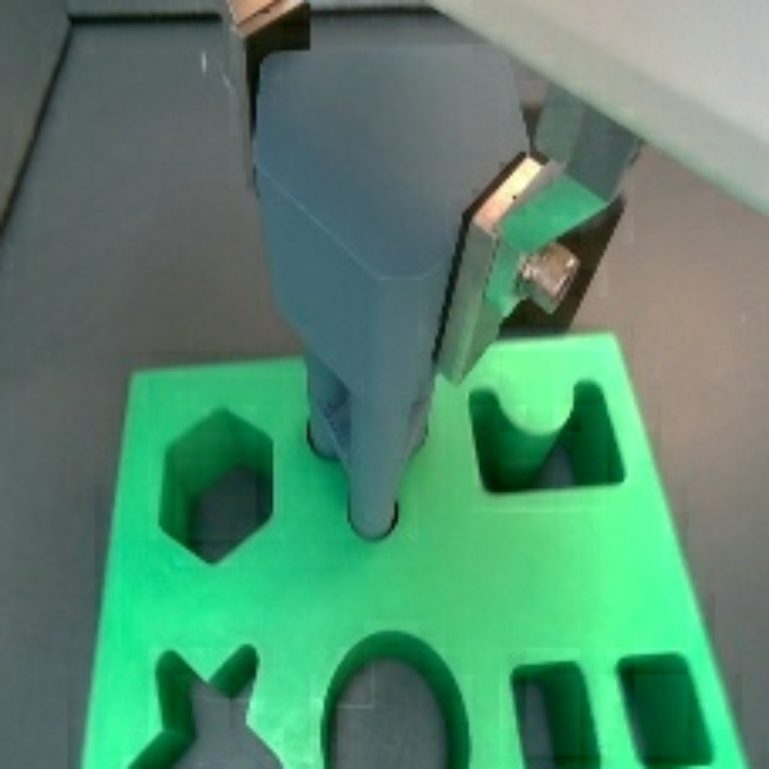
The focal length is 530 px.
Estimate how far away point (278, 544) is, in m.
0.215
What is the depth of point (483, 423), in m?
0.253
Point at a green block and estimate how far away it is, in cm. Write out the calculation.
Position in the image: (504, 588)
Edge pixels: (109, 559), (682, 559)
Span in the image = 682 − 109 = 573 px
Physical span ≈ 22.9 cm
Distance from the camera = focal length × physical span / span in the image = 530 × 22.9 / 573 = 21.2 cm
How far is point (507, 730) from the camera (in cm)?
18.5
